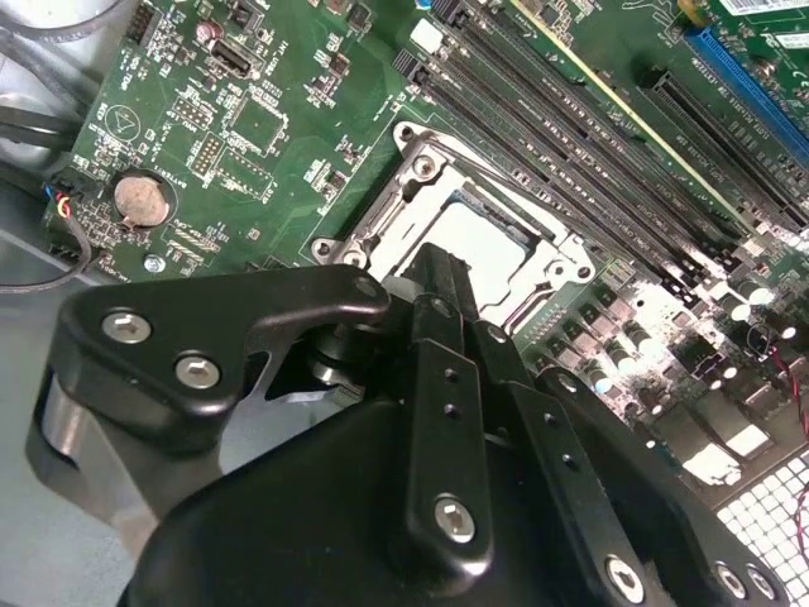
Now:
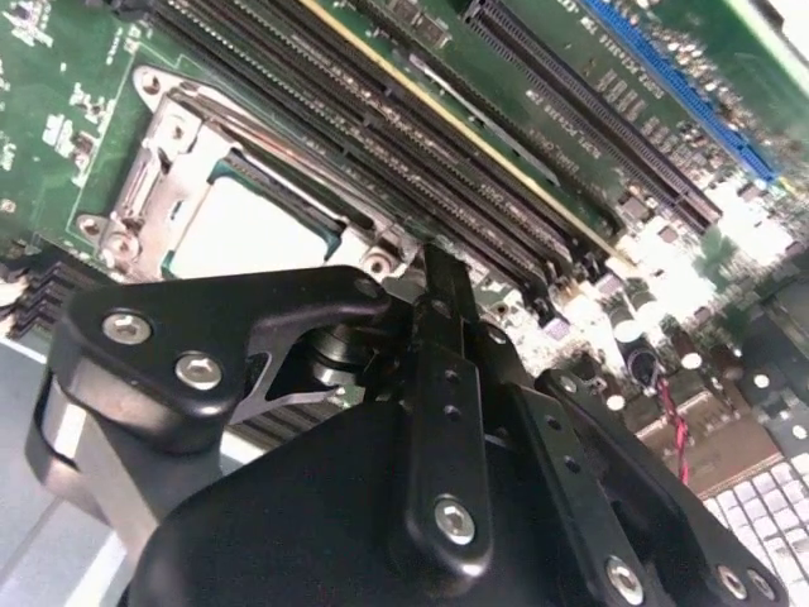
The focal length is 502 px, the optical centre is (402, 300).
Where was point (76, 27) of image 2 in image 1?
[357, 94]
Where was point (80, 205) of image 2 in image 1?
[317, 231]
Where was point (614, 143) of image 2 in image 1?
[742, 167]
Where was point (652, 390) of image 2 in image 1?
[765, 356]
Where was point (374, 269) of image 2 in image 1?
[555, 273]
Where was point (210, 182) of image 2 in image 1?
[443, 208]
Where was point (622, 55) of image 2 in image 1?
[743, 110]
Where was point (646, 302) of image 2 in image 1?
[754, 290]
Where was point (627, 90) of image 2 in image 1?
[745, 134]
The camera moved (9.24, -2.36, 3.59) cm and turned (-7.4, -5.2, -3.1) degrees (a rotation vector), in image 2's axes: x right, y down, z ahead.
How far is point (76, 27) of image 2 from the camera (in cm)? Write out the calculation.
Match in image 1: (357, 94)
Lens distortion: small
Corrected for the turn = (357, 94) rotated by (7.4, 5.2, 3.1) degrees = (415, 13)
Disparity in x = 415 - 76 = 339 px
Pixels from centre = 415 - 402 = 13 px
Depth = (focal length * move right - pixels from centre * move ahead) / disparity = (502 * 9.24 - 13 * 3.59) / 339 = (4638.48 - 46.67) / 339 = 4591.81 / 339 = 13.5 cm
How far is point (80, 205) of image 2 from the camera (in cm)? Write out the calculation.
Match in image 1: (317, 231)
Lens distortion: small
Corrected for the turn = (317, 231) rotated by (7.4, 5.2, 3.1) degrees = (367, 161)
Disparity in x = 367 - 80 = 287 px
Pixels from centre = 367 - 402 = -35 px
Depth = (focal length * move right - pixels from centre * move ahead) / disparity = (502 * 9.24 - (-35) * 3.59) / 287 = (4638.48 - (-125.65)) / 287 = 4764.13 / 287 = 16.6 cm
